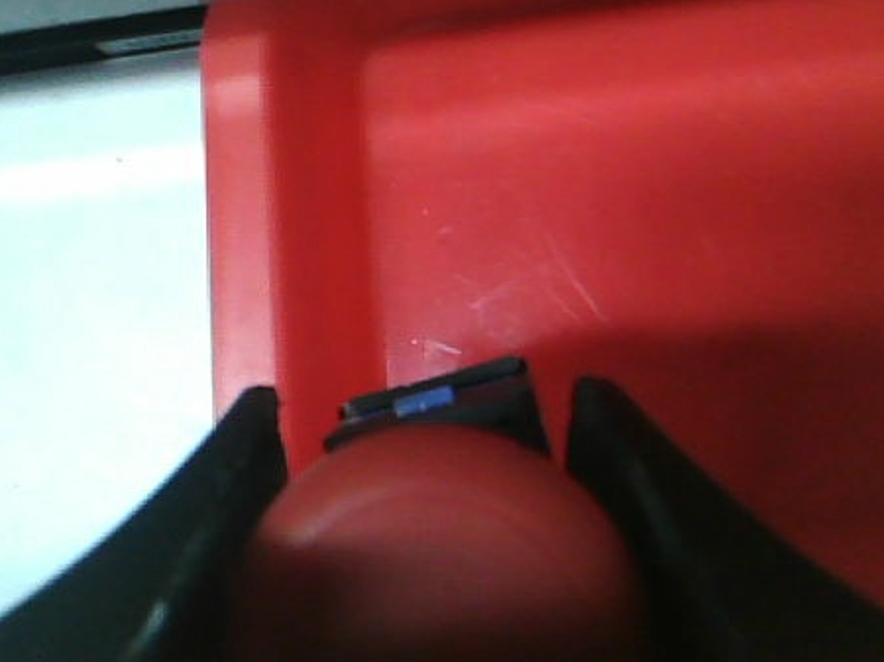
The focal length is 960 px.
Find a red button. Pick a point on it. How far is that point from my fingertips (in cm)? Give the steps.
Where the fingertips would meet: at (448, 461), depth: about 11.7 cm
Red button: at (439, 552), depth: about 8.1 cm
Ahead = object depth - fingertip depth = 8.1 - 11.7 = -3.6 cm
Right of the fingertips: about -0.2 cm
Down from the fingertips: about -0.2 cm
Straight-line distance = sqrt(ahead^2 + right^2 + down^2) = sqrt((-3.6)^2 + (-0.2)^2 + (-0.2)^2) = 3.6 cm
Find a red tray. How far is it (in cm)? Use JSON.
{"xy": [686, 177], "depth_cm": 19.3}
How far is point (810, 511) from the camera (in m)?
0.180
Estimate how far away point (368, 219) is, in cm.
19.9
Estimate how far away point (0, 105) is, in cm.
22.1
